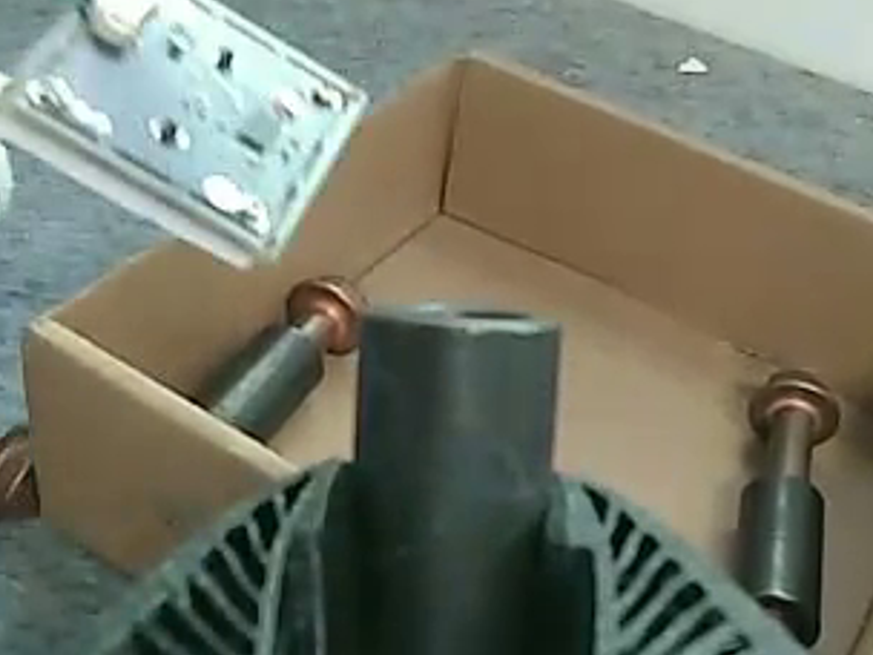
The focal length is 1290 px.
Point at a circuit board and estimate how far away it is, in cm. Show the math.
Location: (179, 99)
Edges: (48, 33), (321, 187)
Size in the image = √((321 − 48)² + (187 − 33)²) = 313 px
Physical size ≈ 4.0 cm
Distance = focal length × physical size ÷ size in the image = 1290 × 4.0 ÷ 313 = 16.5 cm
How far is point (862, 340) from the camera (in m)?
0.319
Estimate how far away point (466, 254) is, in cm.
35.4
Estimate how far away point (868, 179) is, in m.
0.424
